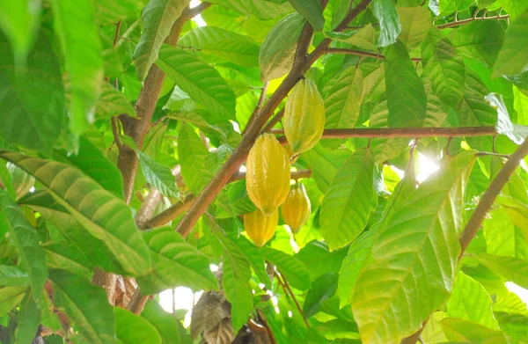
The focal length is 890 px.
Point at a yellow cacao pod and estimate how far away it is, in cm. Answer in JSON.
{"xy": [267, 173], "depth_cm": 172.6}
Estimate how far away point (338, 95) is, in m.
1.919
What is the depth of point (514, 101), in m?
2.211
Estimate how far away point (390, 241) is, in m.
1.465
